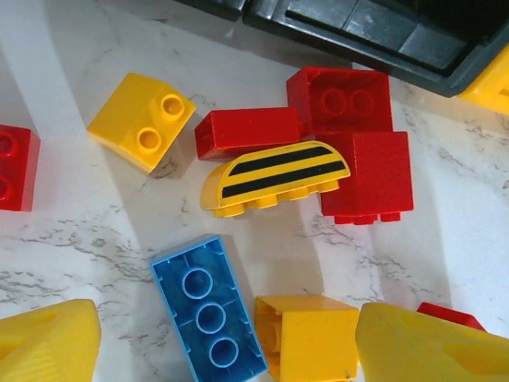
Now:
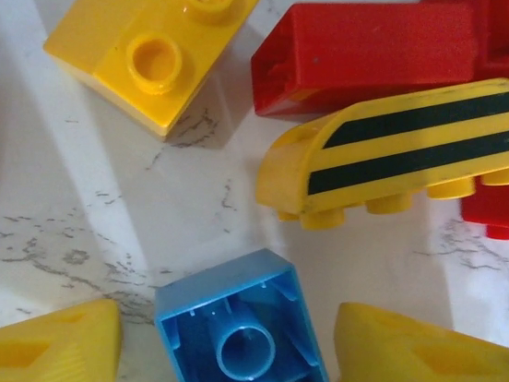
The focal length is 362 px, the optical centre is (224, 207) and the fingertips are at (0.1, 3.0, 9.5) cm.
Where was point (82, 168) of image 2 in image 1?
[102, 191]
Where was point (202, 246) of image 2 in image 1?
[171, 234]
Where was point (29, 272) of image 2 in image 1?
[72, 252]
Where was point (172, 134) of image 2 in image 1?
[153, 171]
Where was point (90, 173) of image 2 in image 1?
[106, 194]
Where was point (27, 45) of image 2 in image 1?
[71, 126]
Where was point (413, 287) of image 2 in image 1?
[297, 255]
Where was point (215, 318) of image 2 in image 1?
[180, 272]
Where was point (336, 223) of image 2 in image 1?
[238, 212]
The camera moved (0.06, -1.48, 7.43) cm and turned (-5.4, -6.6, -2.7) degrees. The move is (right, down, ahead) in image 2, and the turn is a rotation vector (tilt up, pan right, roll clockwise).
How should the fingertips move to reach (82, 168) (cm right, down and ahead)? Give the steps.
In image 1: (102, 191)
Lens distortion: small
Without the rotation = (102, 191) rotated by (5.4, 6.6, 2.7) degrees = (148, 153)
Parallax in x = 148 − 82 = 66 px
Pixels from centre = 148 − 224 = -76 px
Depth = (focal length × move right − pixels from centre × move ahead) ÷ parallax = (362 × 0.06 − (-76) × 7.43) ÷ 66 = (21.72 − (-564.68)) ÷ 66 = 586.4 ÷ 66 = 8.9 cm
Right of the camera = (x − centre x) × depth ÷ focal length = (82 − 224) × 8.9 ÷ 362 = -3.5 cm
Down from the camera = (y − centre y) × depth ÷ focal length = (168 − 207) × 8.9 ÷ 362 = -1.0 cm
Offset = (right, down, depth) − fingertips = (-3.5, -1.0, 8.9) − (0.1, 3.0, 9.5) = (-3.6, -4.0, -0.6) cm
If I closed now, would that point be between the fingertips? no
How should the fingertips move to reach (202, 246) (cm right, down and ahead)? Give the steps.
In image 1: (171, 234)
Lens distortion: small
Without the rotation = (171, 234) rotated by (5.4, 6.6, 2.7) degrees = (213, 198)
Parallax in y = 198 − 246 = -48 px
Pixels from centre = 198 − 207 = -9 px
Depth = (focal length × move down − pixels from centre × move ahead) ÷ parallax = (362 × (-1.48) − (-9) × 7.43) ÷ (-48) = (-535.76 − (-66.87)) ÷ (-48) = -468.89 ÷ (-48) = 9.8 cm
Right of the camera = (x − centre x) × depth ÷ focal length = (202 − 224) × 9.8 ÷ 362 = -0.6 cm
Down from the camera = (y − centre y) × depth ÷ focal length = (246 − 207) × 9.8 ÷ 362 = 1.1 cm
Offset = (right, down, depth) − fingertips = (-0.6, 1.1, 9.8) − (0.1, 3.0, 9.5) = (-0.7, -1.9, 0.3) cm
If I closed now, would that point be between the fingertips? maybe
